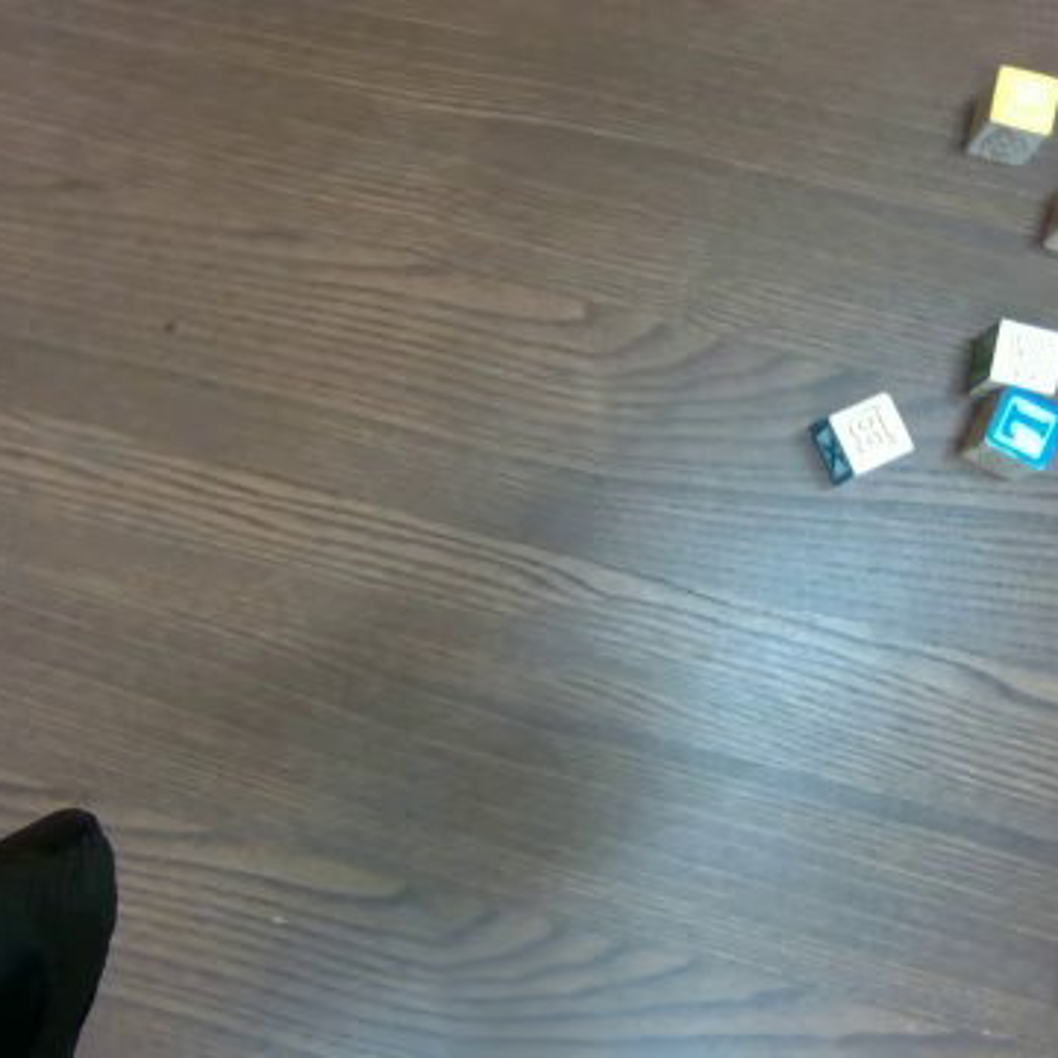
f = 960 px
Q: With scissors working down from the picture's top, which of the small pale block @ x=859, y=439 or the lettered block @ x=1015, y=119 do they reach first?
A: The lettered block.
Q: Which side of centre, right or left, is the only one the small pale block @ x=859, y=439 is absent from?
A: Left.
